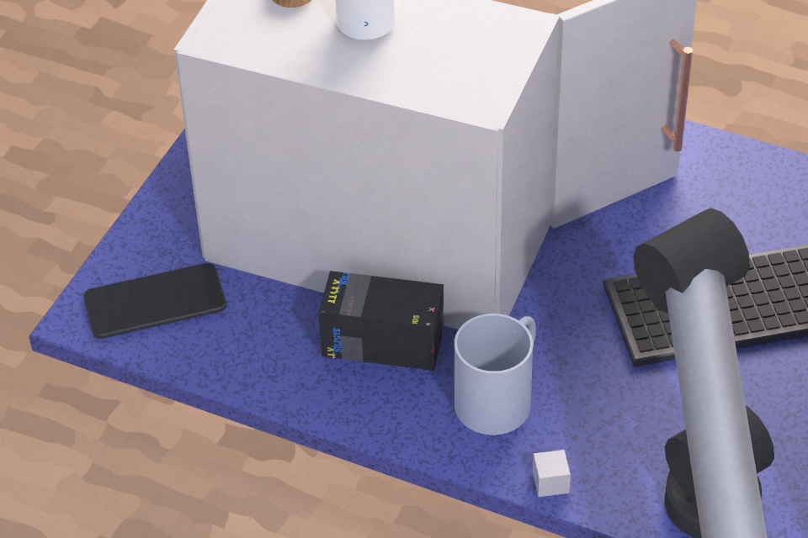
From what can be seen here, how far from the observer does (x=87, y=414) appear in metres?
3.370

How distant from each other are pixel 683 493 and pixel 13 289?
170.9 cm

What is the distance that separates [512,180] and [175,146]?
555 mm

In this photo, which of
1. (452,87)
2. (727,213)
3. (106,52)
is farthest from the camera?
(106,52)

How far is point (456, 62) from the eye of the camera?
7.219 ft

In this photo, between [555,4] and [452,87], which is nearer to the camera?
[452,87]

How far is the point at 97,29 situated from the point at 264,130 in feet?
6.078

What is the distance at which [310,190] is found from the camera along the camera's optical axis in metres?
2.303

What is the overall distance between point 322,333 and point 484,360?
0.187m

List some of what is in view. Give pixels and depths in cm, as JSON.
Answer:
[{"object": "block", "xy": [551, 473], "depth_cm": 219.7}, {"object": "mug", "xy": [494, 391], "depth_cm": 222.1}]

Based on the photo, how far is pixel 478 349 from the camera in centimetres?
229.2

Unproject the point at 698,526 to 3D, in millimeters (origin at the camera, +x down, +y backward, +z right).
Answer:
(273, -2157, 311)

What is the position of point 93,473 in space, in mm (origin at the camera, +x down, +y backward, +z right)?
(330, -3287, -499)

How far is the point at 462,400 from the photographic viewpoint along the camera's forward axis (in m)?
2.261

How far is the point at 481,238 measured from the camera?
2256 millimetres

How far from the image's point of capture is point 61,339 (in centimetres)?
238.7

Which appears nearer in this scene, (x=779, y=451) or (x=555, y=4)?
(x=779, y=451)

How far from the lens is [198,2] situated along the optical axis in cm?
407.4
